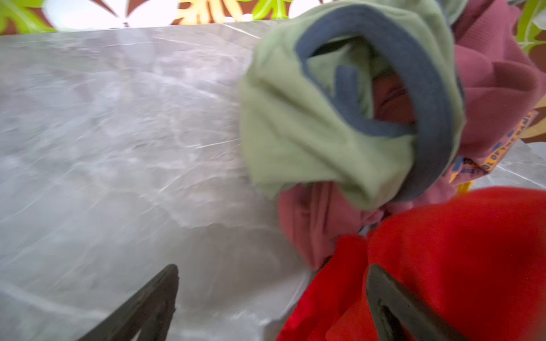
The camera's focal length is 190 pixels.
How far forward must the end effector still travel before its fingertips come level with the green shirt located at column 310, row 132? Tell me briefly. 5.8 centimetres more.
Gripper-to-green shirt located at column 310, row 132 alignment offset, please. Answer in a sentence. Move 2.6 centimetres right and 5.2 centimetres up to align with the green shirt located at column 310, row 132.
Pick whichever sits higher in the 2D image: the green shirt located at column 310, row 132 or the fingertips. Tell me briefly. In the 2D image, the green shirt located at column 310, row 132 appears higher than the fingertips.
